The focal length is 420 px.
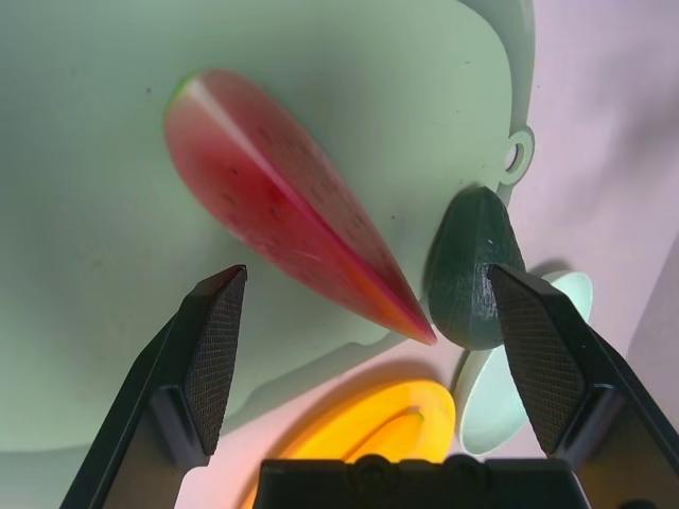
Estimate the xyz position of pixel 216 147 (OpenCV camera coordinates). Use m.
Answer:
(-0.033, -0.030, 0.119)

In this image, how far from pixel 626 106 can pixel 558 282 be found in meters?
0.139

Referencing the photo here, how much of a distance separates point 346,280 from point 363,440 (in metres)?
0.154

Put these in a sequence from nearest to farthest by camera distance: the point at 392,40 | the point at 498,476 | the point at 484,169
the point at 498,476
the point at 392,40
the point at 484,169

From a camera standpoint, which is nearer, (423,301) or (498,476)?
(498,476)

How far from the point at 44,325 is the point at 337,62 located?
14.4 cm

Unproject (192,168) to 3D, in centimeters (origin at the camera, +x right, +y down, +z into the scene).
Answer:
(-4.4, -2.7, 13.0)

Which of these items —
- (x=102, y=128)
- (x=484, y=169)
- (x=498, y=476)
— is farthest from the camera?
(x=484, y=169)

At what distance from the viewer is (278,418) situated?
0.220 meters

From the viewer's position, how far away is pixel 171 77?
136mm

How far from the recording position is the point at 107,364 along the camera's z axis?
0.158m

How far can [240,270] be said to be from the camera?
0.123 meters

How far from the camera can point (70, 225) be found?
135 millimetres

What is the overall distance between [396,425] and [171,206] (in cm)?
19.7

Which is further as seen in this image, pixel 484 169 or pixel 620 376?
pixel 484 169

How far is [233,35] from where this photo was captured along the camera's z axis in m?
0.141

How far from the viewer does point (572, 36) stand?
24.3 cm

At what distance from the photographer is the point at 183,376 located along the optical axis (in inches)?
3.13

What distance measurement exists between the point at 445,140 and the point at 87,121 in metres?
0.159

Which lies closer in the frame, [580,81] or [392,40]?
[392,40]

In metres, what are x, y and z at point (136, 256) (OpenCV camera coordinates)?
(-0.071, 0.001, 0.150)

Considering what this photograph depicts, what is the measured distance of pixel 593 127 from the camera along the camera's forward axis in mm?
292

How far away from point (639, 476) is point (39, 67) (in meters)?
0.168
